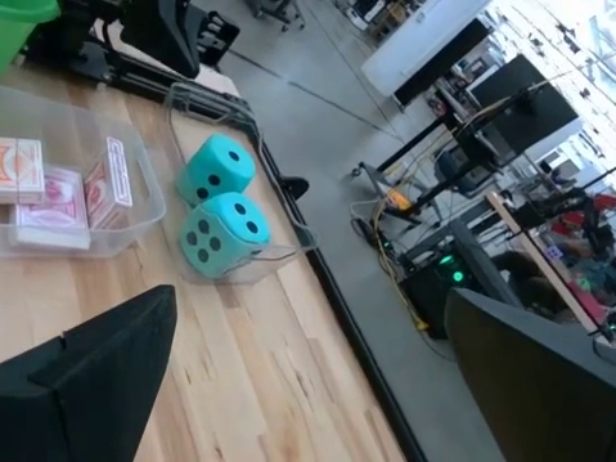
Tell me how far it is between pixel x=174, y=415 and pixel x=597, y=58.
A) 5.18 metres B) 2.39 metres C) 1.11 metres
A) 5.18 metres
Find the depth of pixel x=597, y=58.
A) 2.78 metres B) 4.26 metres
B) 4.26 metres
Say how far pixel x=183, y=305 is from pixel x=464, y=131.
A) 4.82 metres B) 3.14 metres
B) 3.14 metres
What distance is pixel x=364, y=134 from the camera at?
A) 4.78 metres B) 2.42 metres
A) 4.78 metres
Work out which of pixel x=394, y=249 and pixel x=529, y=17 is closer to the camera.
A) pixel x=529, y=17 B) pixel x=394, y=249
B) pixel x=394, y=249
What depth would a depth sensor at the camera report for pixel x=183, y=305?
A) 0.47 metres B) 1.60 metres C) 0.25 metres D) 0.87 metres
A) 0.47 metres
